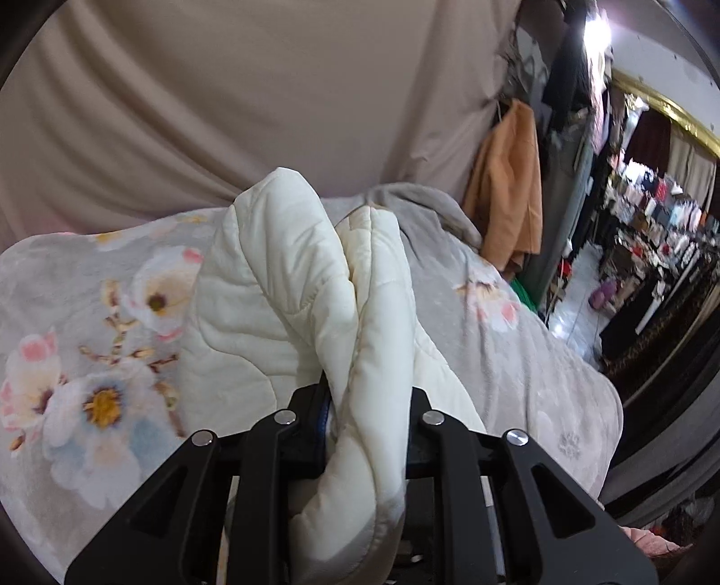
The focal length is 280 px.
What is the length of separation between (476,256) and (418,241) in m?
0.193

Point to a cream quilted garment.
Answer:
(279, 288)

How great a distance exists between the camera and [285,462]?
0.202 feet

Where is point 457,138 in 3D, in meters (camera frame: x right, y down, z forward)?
(0.289, -0.457, 0.689)

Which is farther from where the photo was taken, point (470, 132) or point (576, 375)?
point (470, 132)

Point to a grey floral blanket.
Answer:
(90,360)

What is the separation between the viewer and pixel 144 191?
398 mm

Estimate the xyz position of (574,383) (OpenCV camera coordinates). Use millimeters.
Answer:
(456, 189, 435)

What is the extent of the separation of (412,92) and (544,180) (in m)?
0.550

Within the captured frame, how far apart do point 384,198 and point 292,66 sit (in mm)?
388

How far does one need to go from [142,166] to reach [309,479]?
0.564 meters

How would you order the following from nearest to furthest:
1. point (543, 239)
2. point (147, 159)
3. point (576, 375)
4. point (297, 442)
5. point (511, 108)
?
point (297, 442)
point (147, 159)
point (576, 375)
point (511, 108)
point (543, 239)

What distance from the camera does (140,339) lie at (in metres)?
0.310

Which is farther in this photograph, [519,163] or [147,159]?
[519,163]

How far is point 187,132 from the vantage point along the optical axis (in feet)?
1.205

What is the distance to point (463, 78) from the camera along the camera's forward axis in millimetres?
555

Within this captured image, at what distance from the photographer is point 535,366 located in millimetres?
460

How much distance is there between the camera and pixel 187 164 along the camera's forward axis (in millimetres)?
420

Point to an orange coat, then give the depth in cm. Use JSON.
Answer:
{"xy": [509, 189], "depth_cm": 69.5}

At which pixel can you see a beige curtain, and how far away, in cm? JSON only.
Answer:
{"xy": [225, 90], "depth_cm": 34.7}

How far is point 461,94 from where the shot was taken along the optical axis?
59.8 cm
